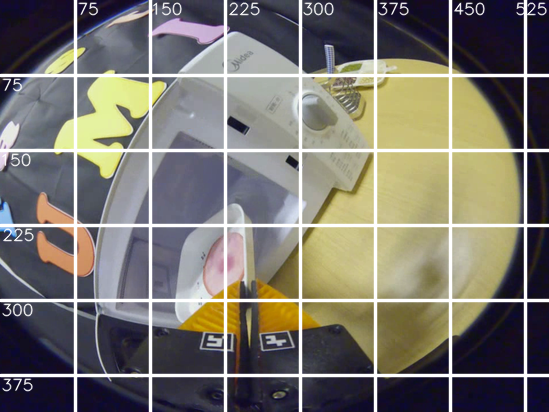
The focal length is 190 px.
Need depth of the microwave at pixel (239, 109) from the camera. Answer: About 4.9 in.
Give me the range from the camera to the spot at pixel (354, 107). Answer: Roughly 10.4 in.
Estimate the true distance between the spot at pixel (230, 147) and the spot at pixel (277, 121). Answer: About 2.0 in apart.
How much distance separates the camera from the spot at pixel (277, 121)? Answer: It's roughly 5.2 in from the lens.
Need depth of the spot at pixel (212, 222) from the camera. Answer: Close to 9.1 in.
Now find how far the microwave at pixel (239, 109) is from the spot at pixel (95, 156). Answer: Best guess: 21.0 in.
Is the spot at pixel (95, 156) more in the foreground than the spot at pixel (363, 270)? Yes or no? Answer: no
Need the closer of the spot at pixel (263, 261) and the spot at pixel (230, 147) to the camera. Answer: The spot at pixel (230, 147), it seems.
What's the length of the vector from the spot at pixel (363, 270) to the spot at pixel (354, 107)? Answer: 11.7 in
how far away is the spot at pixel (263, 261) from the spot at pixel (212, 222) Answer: approx 3.7 in
